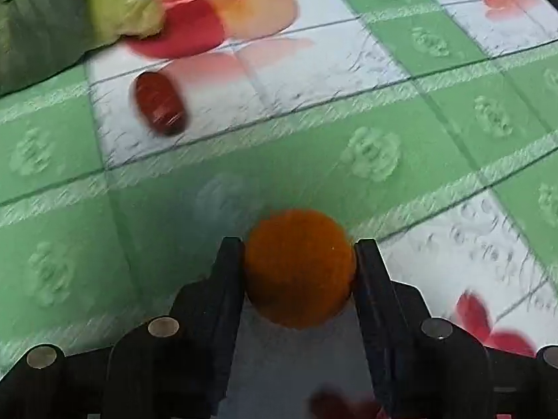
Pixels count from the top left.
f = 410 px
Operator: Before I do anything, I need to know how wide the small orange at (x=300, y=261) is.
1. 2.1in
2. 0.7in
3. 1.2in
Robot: 3. 1.2in
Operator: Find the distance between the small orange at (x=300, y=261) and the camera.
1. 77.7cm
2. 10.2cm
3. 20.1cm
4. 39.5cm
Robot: 2. 10.2cm
